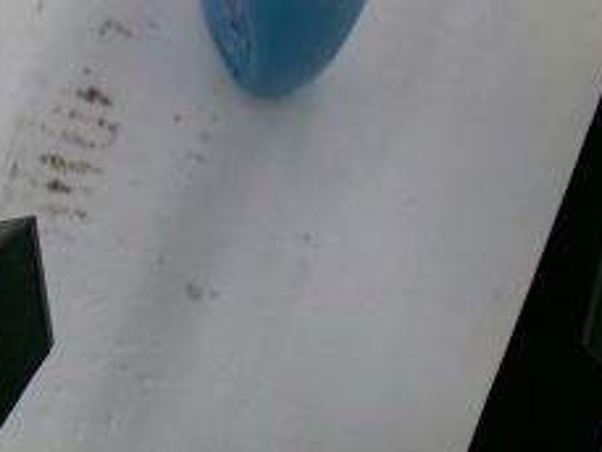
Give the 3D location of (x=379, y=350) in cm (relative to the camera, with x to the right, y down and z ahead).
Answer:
(4.0, 6.4, 29.2)

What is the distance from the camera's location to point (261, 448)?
28.3cm

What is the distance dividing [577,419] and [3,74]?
0.393m

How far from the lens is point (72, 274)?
0.263m

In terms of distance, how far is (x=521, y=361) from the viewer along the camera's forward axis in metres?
0.380

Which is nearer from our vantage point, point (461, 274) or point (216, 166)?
point (216, 166)

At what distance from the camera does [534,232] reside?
0.305 meters

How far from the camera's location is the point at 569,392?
1.249 feet

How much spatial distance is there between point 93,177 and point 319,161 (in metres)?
0.109

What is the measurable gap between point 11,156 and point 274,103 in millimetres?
126

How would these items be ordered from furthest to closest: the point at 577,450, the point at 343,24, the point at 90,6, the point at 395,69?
the point at 577,450 > the point at 395,69 > the point at 90,6 > the point at 343,24

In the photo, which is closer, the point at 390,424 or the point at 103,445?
the point at 103,445

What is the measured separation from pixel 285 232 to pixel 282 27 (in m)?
0.117

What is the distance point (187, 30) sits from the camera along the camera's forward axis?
26.8cm

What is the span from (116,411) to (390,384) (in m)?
0.137

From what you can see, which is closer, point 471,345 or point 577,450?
point 471,345

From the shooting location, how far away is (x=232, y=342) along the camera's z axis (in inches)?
10.95

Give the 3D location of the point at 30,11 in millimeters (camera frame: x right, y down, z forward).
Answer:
(-126, -99, 255)

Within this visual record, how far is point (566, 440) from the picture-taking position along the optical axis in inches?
14.96

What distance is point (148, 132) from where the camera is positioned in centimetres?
26.7

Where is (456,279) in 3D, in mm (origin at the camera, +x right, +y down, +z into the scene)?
(79, 28, 298)

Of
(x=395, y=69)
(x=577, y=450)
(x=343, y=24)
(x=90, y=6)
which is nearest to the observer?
(x=343, y=24)

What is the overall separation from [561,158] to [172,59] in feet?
0.673
